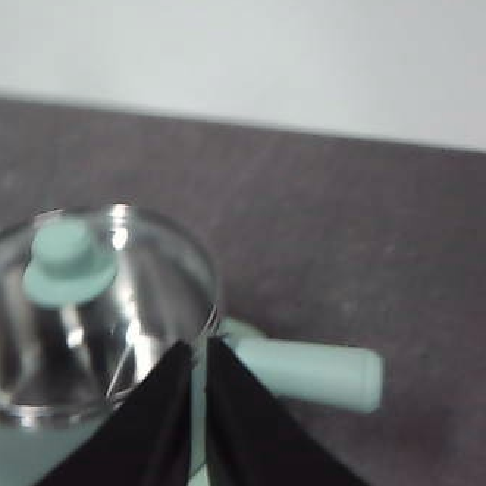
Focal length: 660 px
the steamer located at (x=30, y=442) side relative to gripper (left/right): Left.
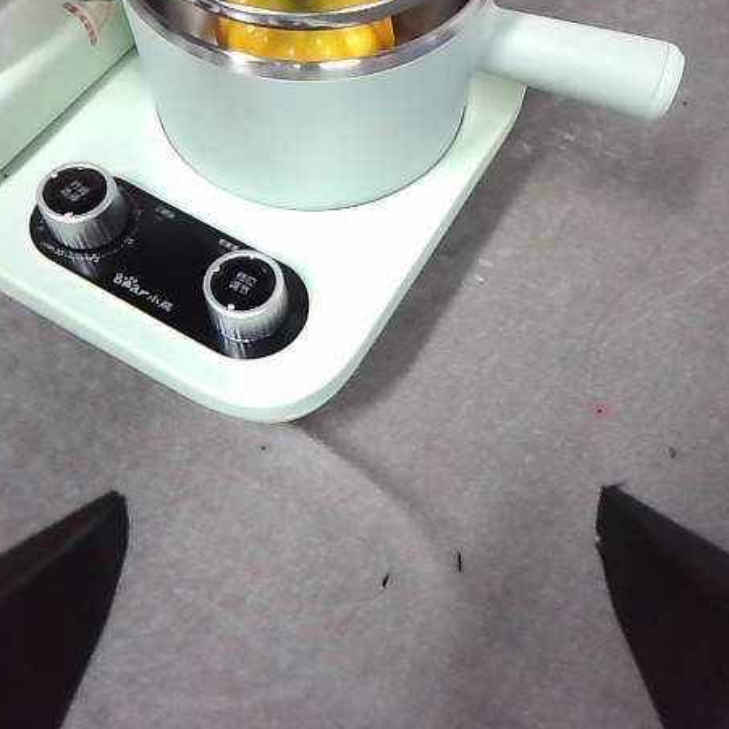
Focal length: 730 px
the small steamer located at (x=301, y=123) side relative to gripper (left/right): Left.
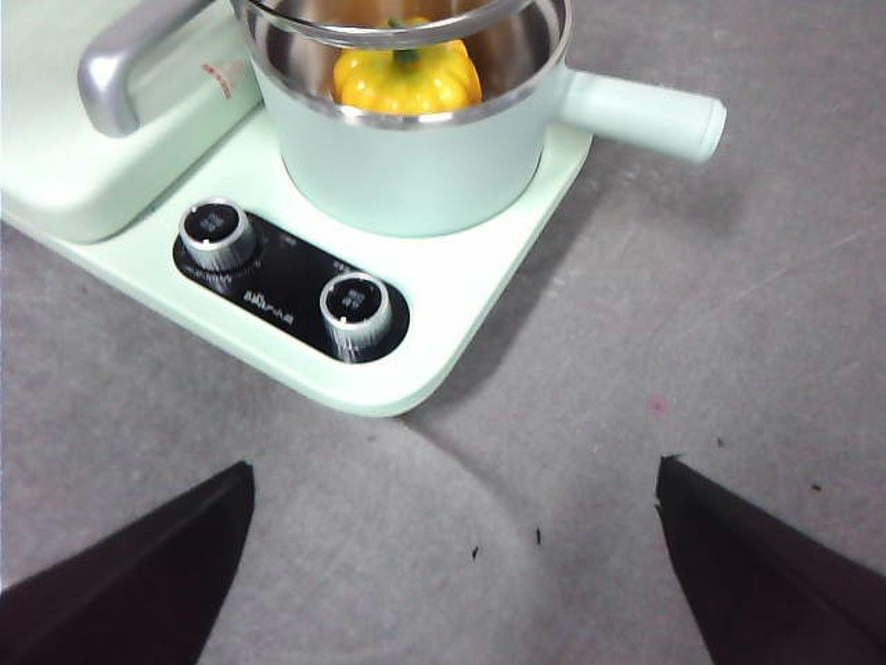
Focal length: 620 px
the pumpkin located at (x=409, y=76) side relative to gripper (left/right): Left.
